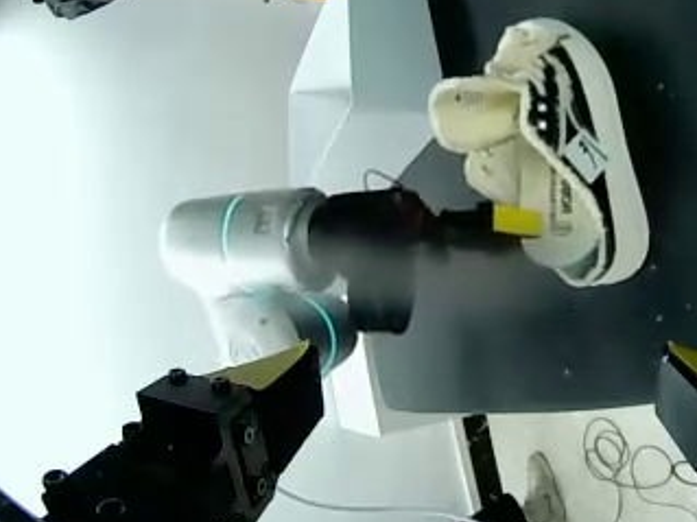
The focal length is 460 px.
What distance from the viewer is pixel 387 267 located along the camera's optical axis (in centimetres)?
35.5

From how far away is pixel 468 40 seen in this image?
1.773 feet

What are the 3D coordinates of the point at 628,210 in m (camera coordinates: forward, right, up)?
(0.298, 0.207, 0.034)

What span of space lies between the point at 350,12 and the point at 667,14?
0.439 m

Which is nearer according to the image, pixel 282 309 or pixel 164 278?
pixel 282 309

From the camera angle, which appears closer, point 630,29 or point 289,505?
point 630,29

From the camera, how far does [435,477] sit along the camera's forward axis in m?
1.737

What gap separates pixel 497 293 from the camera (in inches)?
19.82

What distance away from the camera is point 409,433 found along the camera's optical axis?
5.763 feet

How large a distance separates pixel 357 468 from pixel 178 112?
1552 millimetres

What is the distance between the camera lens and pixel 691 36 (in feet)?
0.793

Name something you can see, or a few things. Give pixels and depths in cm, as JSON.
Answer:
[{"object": "shoe", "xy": [558, 167], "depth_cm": 29.6}]

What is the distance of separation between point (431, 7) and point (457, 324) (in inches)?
18.84

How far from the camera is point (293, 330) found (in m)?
0.426

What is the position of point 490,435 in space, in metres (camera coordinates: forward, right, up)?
(1.803, 0.551, -0.757)

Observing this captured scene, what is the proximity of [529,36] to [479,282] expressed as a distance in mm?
295

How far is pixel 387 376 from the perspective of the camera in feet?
2.714

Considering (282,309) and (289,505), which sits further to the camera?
(289,505)
